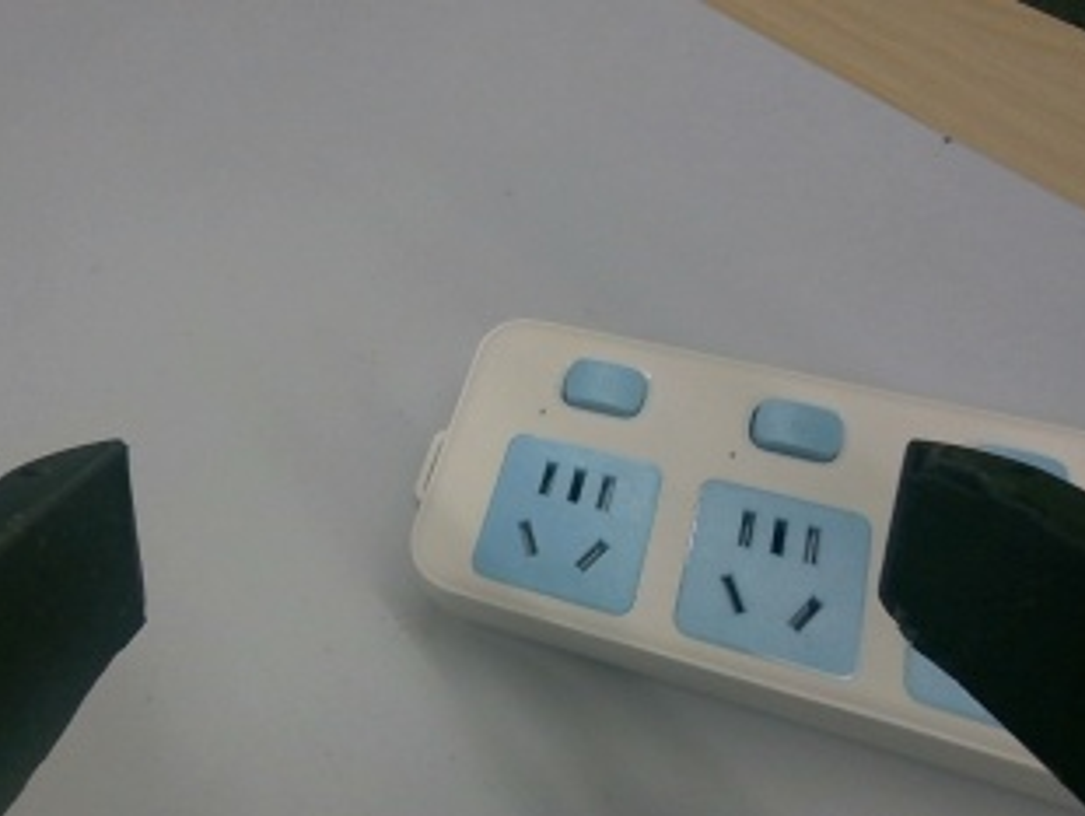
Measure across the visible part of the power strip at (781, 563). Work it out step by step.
Actual span ≈ 7.3 cm
Opposite edges: (739, 699), (838, 381)
Apparent span = √((838 - 739)² + (699 - 381)²) = 333 px
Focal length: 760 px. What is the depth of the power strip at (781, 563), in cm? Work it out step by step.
Distance = focal length · actual span / apparent span = 760 · 7.3 / 333 = 16.7 cm
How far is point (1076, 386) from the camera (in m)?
0.190
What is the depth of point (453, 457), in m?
0.174
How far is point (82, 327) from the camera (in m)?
0.242
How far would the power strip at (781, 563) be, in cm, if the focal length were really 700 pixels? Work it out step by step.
Distance = focal length · actual span / apparent span = 700 · 7.3 / 333 = 15.3 cm
